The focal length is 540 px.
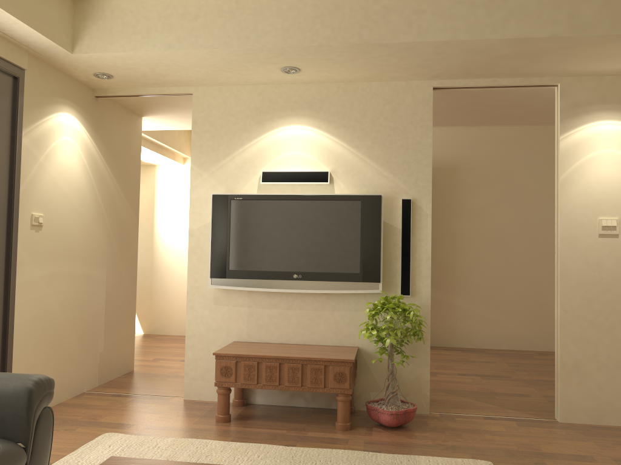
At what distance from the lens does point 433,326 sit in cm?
730

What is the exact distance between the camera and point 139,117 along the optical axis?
5.51m

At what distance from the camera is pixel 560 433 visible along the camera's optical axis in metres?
3.73

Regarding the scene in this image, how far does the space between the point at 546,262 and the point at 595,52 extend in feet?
13.3

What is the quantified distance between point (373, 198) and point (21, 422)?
274 cm

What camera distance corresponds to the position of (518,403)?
4.49 m

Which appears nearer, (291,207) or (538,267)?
(291,207)

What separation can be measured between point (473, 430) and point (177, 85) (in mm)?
3526

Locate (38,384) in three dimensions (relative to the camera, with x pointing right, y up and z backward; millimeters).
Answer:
(-1187, -663, -2348)

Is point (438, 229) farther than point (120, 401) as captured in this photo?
Yes

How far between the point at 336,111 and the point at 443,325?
403 centimetres

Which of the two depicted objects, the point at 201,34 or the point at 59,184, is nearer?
the point at 201,34

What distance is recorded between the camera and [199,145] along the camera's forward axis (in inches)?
177

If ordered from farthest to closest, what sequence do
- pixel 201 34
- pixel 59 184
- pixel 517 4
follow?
pixel 59 184
pixel 201 34
pixel 517 4

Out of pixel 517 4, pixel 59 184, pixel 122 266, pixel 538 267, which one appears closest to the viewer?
pixel 517 4

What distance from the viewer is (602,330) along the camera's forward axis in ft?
13.0

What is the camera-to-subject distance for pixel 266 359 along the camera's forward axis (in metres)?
3.79

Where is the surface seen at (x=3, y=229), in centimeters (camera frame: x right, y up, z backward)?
(-207, 2, -362)

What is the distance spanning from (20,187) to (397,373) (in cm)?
307

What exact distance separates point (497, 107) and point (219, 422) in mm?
3628

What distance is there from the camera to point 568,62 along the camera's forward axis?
3.78 metres

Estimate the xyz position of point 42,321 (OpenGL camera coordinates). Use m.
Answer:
(-2.00, -0.67, -4.00)

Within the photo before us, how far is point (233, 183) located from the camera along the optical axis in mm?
4424
